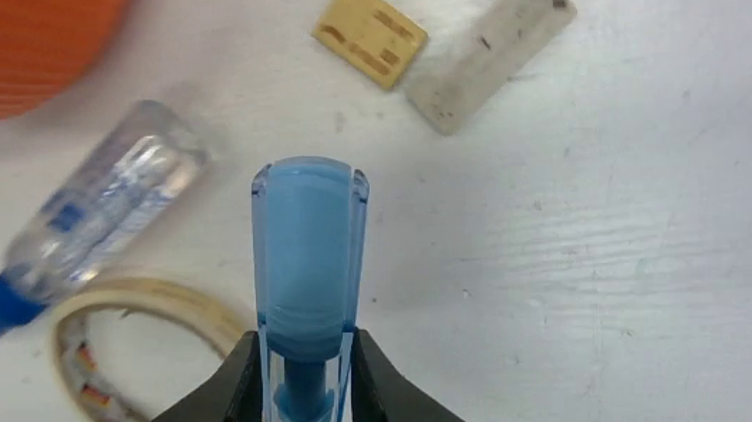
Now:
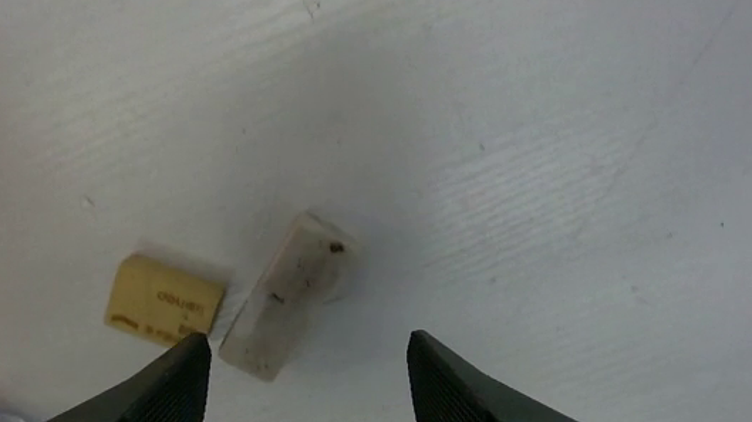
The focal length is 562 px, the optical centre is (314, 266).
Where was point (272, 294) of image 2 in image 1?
[481, 38]
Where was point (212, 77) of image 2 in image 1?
out of view
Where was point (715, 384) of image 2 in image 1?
out of view
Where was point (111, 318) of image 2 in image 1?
[321, 29]
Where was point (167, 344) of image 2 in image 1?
[364, 69]
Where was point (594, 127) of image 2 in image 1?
out of view
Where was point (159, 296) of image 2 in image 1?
[376, 13]
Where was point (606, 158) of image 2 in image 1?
out of view
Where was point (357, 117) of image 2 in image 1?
out of view
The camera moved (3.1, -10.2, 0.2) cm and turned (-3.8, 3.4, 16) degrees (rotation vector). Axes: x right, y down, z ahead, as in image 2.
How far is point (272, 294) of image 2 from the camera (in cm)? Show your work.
Match in image 1: (481, 38)
Lens distortion: small
With the camera's turn undone = (481, 38) rotated by (3.8, -3.4, -16) degrees = (375, -37)
Disparity in y = -37 - 294 = -331 px
Pixels from centre = -37 - 266 = -303 px
Depth = (focal length * move down - pixels from centre * move ahead) / disparity = (562 * (-10.2) - (-303) * 0.2) / (-331) = (-5732.4 - (-60.6)) / (-331) = -5671.8 / (-331) = 17.1 cm
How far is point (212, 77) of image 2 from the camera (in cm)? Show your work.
Match in image 1: out of view, so can't triangulate
Depth by eye ~ 15.9 cm
